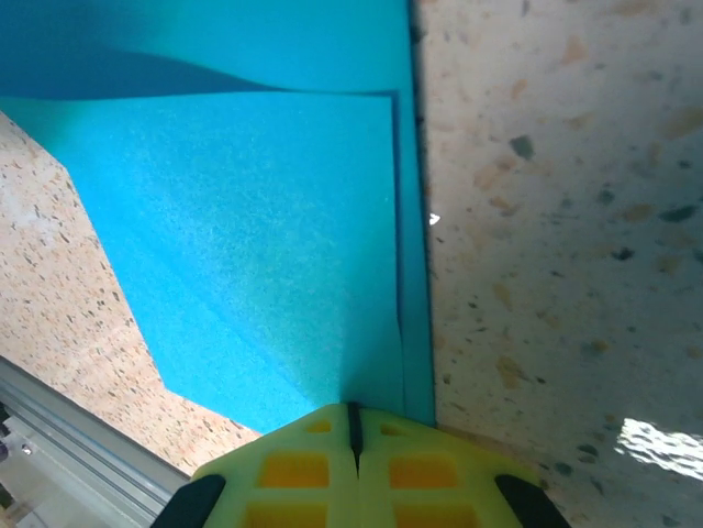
What's the depth to the paper @ [253, 220]?
[A] 7.9 centimeters [B] 5.4 centimeters
[A] 7.9 centimeters
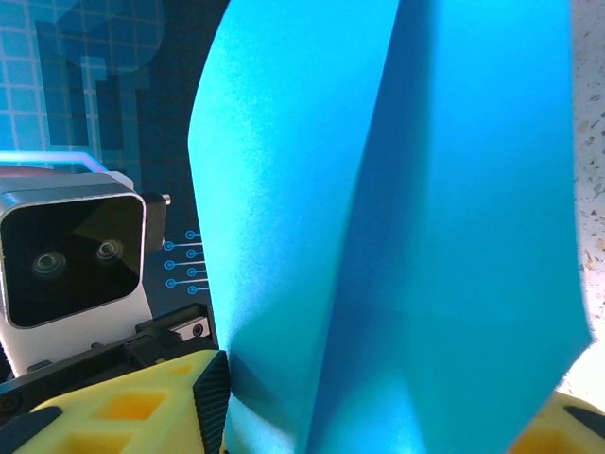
What's the depth to the paper @ [397, 237]?
[A] 13.4 centimeters [B] 8.9 centimeters [C] 5.8 centimeters
[C] 5.8 centimeters
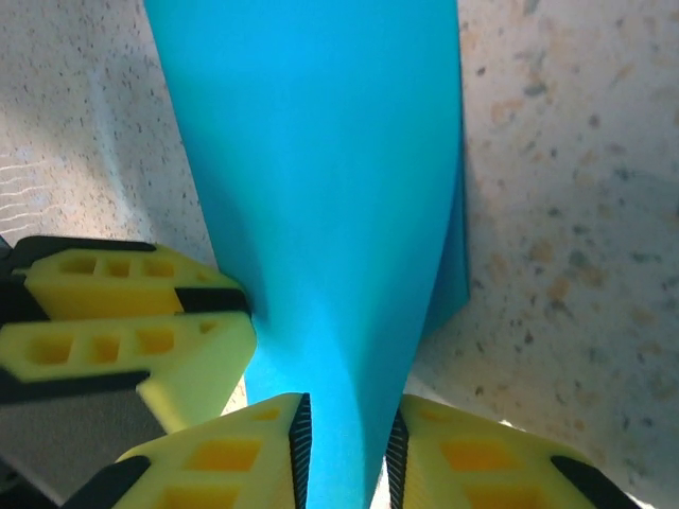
What's the depth to the sheet @ [317, 158]?
[A] 6.1 centimeters [B] 9.5 centimeters
[B] 9.5 centimeters
